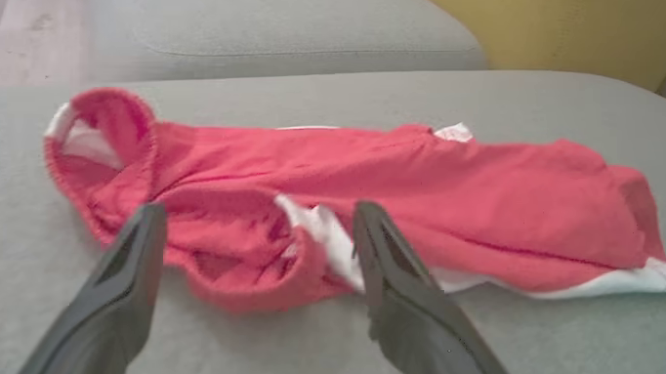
Q: So how far away from us is the surface at (x=62, y=62) in this picture?
A: 112.2 cm B: 30.5 cm C: 58.5 cm
A: A: 112.2 cm
Q: Who is nearer to the camera, the surface at (x=430, y=131) or the surface at (x=62, y=129)?
A: the surface at (x=430, y=131) B: the surface at (x=62, y=129)
A: B: the surface at (x=62, y=129)
Q: Need depth of the surface at (x=244, y=28) from the camera.
A: 21.3 cm B: 99.3 cm C: 35.5 cm D: 59.4 cm
A: D: 59.4 cm
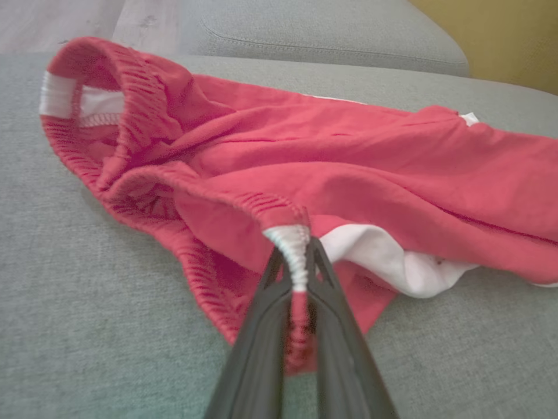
Q: So how far away from us is the surface at (x=553, y=172) in this picture?
A: 16.0 cm B: 7.9 cm
A: A: 16.0 cm
Q: Who is nearer to the camera, the garment at (x=367, y=180) or the surface at (x=260, y=22)?
A: the surface at (x=260, y=22) B: the garment at (x=367, y=180)
A: B: the garment at (x=367, y=180)
Q: Need depth of the surface at (x=219, y=338) from the camera.
A: 18.4 cm B: 11.5 cm
A: B: 11.5 cm
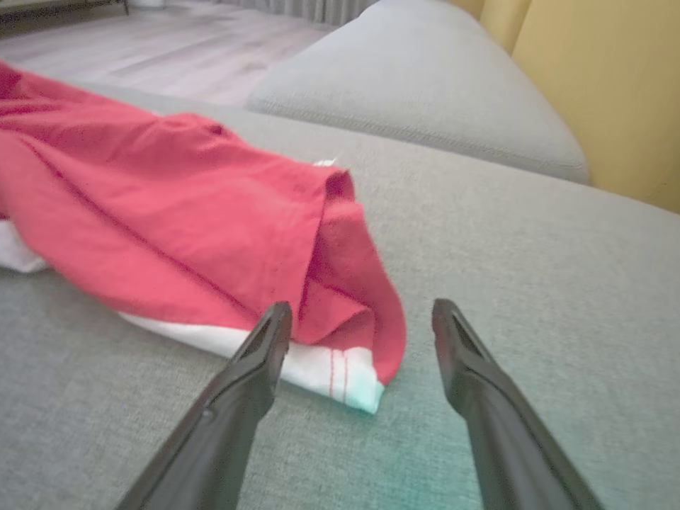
Q: So how far away from us is the surface at (x=553, y=68) in this picture?
A: 30.5 cm B: 136.8 cm C: 50.2 cm D: 82.9 cm
A: D: 82.9 cm
Q: Need depth of the surface at (x=162, y=265) from the camera.
A: 1.9 cm B: 14.9 cm C: 7.5 cm D: 3.8 cm
A: B: 14.9 cm
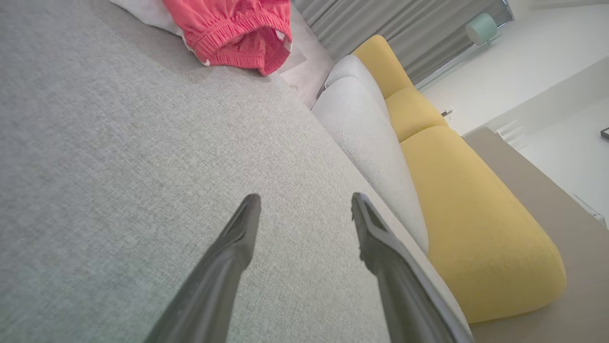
Q: So how far away from us is the surface at (x=242, y=156) in this picture?
A: 10.7 cm B: 20.8 cm
A: B: 20.8 cm
Q: Need depth of the surface at (x=494, y=285) from the camera.
A: 122.5 cm B: 71.8 cm
A: B: 71.8 cm
